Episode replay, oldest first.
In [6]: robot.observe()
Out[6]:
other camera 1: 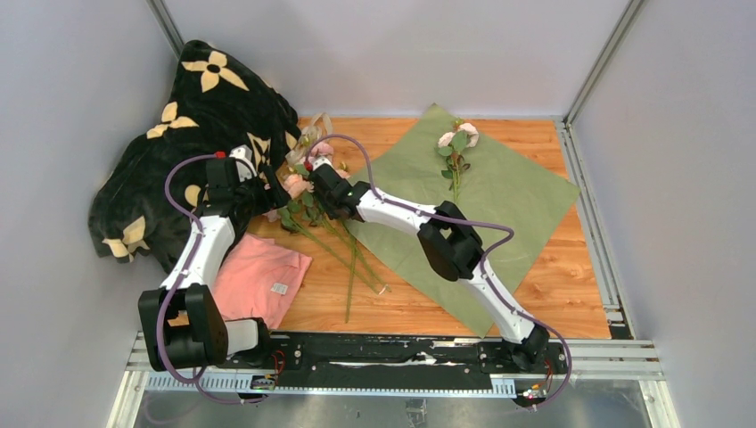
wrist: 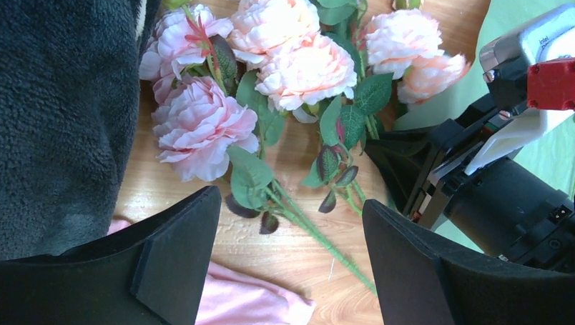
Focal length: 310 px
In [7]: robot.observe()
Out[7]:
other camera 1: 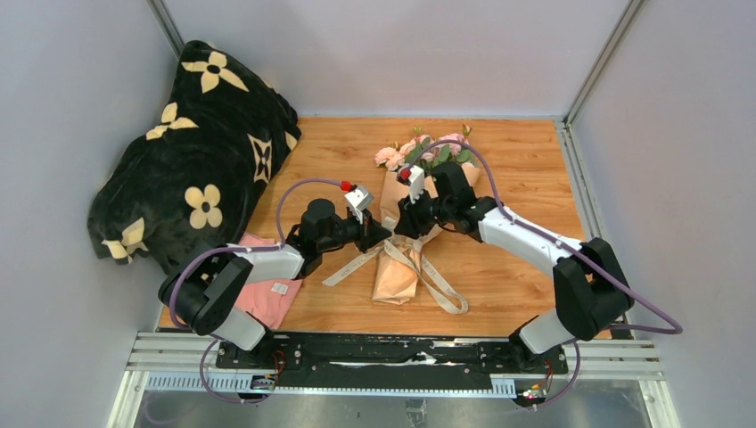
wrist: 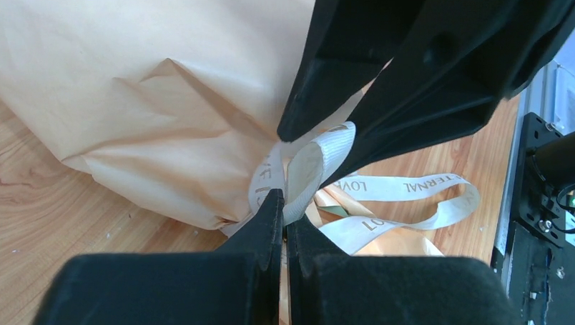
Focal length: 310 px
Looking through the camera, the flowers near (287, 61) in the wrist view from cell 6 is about 0.215 meters away.
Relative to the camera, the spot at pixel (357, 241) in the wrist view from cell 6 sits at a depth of 0.310 meters.
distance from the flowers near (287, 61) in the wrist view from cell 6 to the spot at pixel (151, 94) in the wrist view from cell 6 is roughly 0.105 meters
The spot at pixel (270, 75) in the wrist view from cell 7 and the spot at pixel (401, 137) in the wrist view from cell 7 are 0.077 meters apart.
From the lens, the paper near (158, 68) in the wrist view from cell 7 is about 0.152 meters away.
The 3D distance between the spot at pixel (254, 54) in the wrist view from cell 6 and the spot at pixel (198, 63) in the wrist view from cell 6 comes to 0.048 meters.
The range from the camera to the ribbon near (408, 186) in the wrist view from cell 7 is 0.313 meters.
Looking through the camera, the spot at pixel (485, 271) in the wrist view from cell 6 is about 0.063 meters away.
